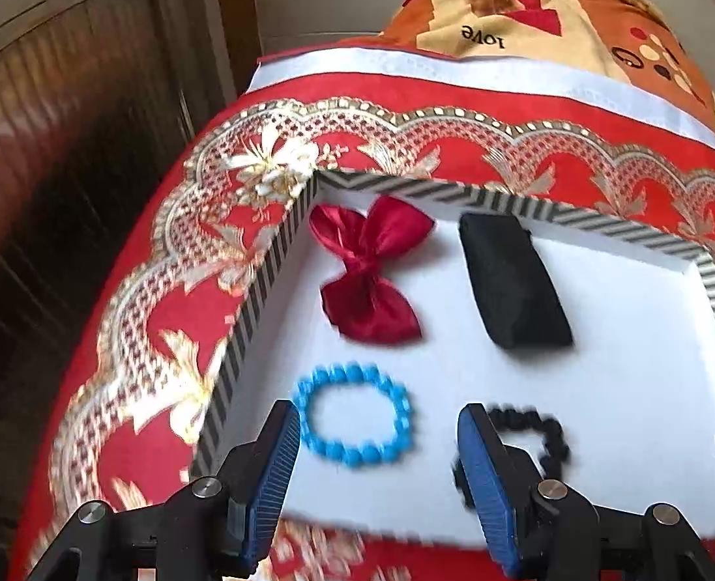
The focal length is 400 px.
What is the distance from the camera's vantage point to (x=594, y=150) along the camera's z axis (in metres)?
0.328

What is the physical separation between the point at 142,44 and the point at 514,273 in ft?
1.740

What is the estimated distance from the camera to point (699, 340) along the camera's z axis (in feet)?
0.741

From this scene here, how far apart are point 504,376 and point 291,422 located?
15.0 cm

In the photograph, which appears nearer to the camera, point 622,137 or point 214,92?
point 622,137

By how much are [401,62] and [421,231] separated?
229 mm

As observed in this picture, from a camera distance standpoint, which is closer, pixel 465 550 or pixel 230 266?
pixel 465 550

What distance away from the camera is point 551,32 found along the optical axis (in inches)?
14.86

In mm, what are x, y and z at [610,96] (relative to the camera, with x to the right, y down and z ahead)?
(275, -222, 344)

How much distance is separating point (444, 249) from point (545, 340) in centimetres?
9.9

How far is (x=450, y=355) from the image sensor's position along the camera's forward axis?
22.9 centimetres

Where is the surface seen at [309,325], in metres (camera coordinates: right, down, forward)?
(-0.029, 0.021, 0.244)

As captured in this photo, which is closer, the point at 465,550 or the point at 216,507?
the point at 216,507

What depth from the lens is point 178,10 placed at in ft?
1.483

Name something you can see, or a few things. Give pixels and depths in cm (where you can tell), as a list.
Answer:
- blue bead bracelet [353,423]
- red satin bow [369,269]: 24.4 cm
- black bead bracelet [526,439]
- black fabric bow [513,288]: 22.2 cm

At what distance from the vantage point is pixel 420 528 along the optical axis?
0.554 ft

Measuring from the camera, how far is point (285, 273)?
0.827 feet

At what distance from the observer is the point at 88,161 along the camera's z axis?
0.370 m
